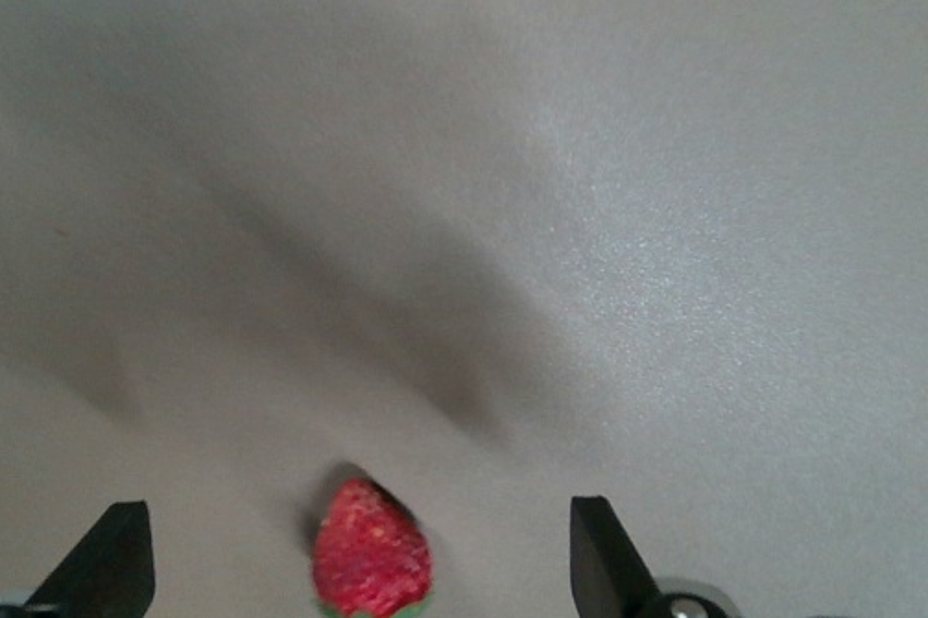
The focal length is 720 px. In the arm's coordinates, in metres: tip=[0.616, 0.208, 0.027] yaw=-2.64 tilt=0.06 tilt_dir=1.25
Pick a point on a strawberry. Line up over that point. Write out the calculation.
Strawberry: pixel (371, 552)
Spot straight below the gripper: (374, 466)
Error right in the picture ~ 0.000 m
Error up in the picture ~ -0.014 m
Picture right, in the arm's axes = (cos(yaw), sin(yaw)) = (cos(-2.64), sin(-2.64)) = (-0.877, -0.481)
Picture up, in the arm's axes = (-sin(yaw), cos(yaw)) = (0.481, -0.877)
Move = error right * picture right + error up * picture up = 0.000 * (-0.877, -0.481) + (-0.014) * (0.481, -0.877) = (-0.007, 0.012) m
Target = tip + move = (0.616, 0.208) + (-0.007, 0.012) = (0.609, 0.220) m
Length of the move = sqrt((-0.007)**2 + 0.012**2) = 0.014 m
Already lined up (within 0.02 m)? 0.014 < 0.02, so yes
